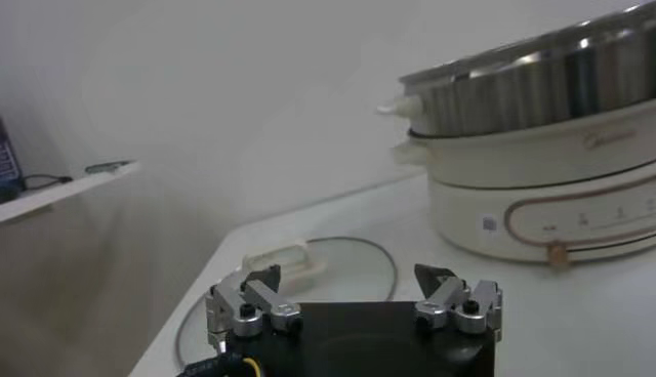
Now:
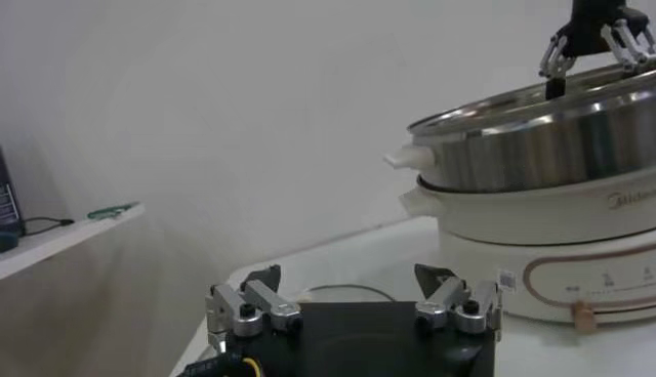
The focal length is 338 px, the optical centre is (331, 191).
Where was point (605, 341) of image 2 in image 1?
[577, 277]
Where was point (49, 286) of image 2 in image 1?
[53, 242]
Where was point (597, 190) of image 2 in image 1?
[578, 129]
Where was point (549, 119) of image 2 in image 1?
[536, 57]
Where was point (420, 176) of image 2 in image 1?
[411, 129]
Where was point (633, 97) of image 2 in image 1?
[618, 34]
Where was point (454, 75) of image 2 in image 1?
[452, 32]
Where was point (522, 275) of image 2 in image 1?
[503, 216]
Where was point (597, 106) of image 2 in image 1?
[583, 42]
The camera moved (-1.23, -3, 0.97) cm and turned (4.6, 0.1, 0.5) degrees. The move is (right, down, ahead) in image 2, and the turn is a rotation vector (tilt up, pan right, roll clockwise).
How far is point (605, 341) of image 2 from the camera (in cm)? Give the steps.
In image 1: (577, 277)
Lens distortion: small
Corrected for the turn = (577, 277) rotated by (-4.6, -0.1, -0.5) degrees = (583, 304)
Disparity in y = 304 - 341 = -37 px
Pixels from centre = 304 - 191 = 113 px
Depth = (focal length × move down - pixels from centre × move ahead) / disparity = (338 × (-3) - 113 × 0.97) / (-37) = (-1014 - 109.61) / (-37) = -1123.61 / (-37) = 30.4 cm
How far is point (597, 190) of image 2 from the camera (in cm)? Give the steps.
In image 1: (578, 129)
Lens distortion: small
Corrected for the turn = (578, 129) rotated by (-4.6, -0.1, -0.5) degrees = (574, 155)
Disparity in y = 155 - 190 = -35 px
Pixels from centre = 155 - 191 = -36 px
Depth = (focal length × move down - pixels from centre × move ahead) / disparity = (338 × (-3) - (-36) × 0.97) / (-35) = (-1014 - (-34.92)) / (-35) = -979.08 / (-35) = 28.0 cm
